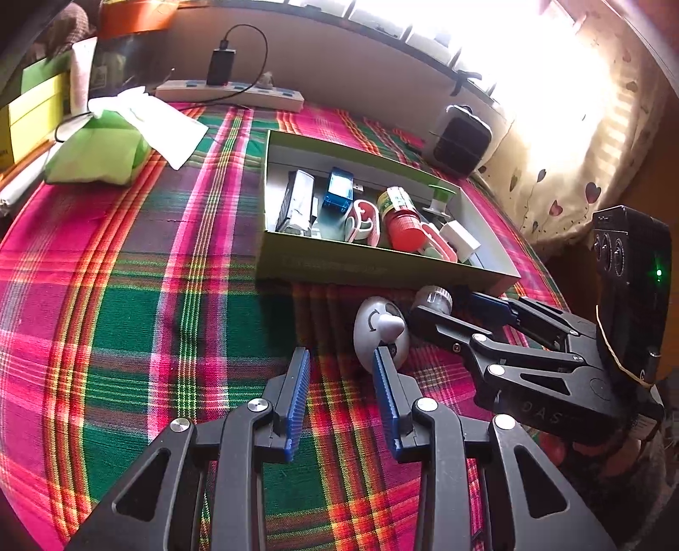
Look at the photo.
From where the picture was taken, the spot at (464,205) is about 291 mm away.
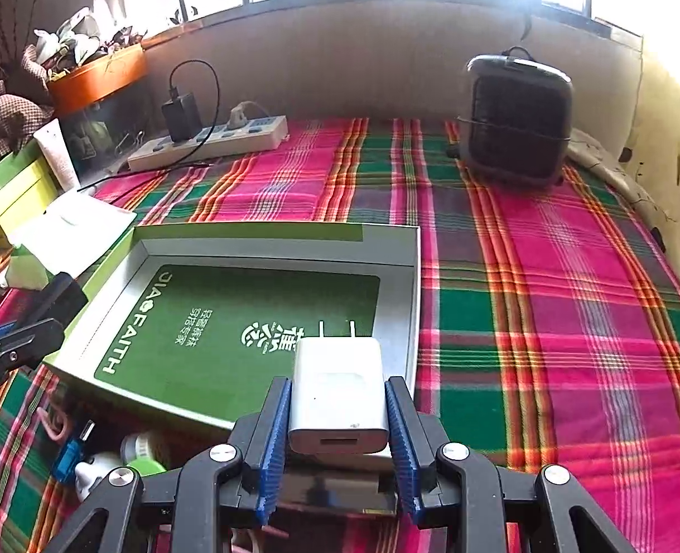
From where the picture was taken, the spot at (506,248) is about 256 mm away.
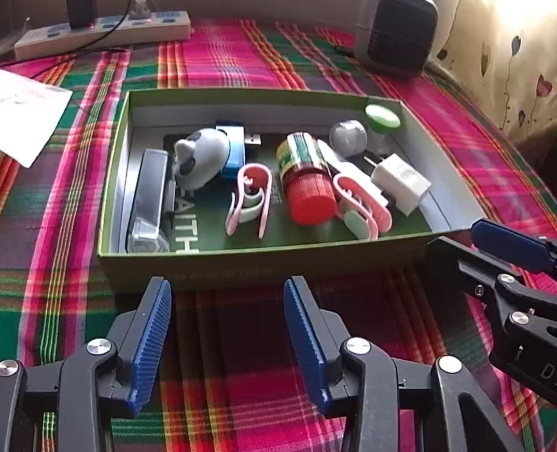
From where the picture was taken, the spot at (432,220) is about 232 mm away.
